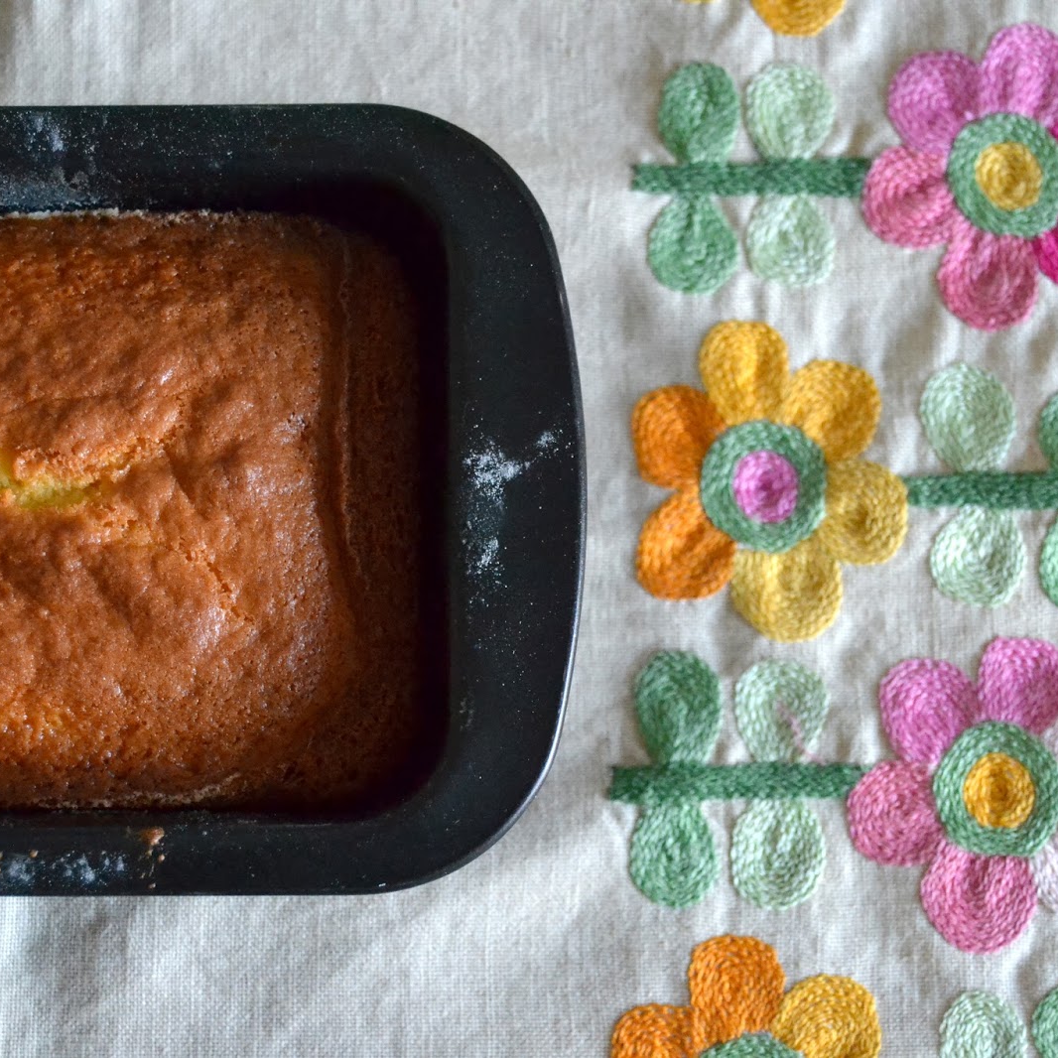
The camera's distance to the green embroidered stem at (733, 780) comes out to 13in.
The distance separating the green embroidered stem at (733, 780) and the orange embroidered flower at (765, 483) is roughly 2in.
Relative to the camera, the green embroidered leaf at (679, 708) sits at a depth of 13in.
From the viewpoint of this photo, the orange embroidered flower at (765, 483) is 13in away.
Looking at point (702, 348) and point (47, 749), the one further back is point (702, 348).
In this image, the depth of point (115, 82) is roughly 13in.
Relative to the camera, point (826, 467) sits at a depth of 13in.
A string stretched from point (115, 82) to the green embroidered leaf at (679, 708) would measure 6in.
